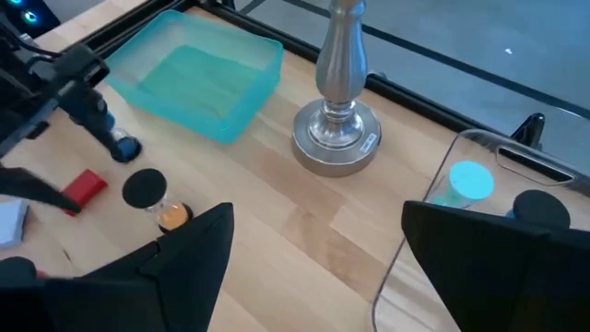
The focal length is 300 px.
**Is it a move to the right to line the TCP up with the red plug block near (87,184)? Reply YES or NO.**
NO

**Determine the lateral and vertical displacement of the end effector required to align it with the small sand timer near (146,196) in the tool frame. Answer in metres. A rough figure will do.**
Left: 0.17 metres, then down: 0.09 metres

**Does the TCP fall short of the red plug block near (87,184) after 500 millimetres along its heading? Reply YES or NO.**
NO

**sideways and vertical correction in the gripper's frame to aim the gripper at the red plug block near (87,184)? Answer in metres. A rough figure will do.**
Left: 0.31 metres, then down: 0.12 metres

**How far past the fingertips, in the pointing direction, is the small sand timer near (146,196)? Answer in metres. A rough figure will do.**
0.19 metres

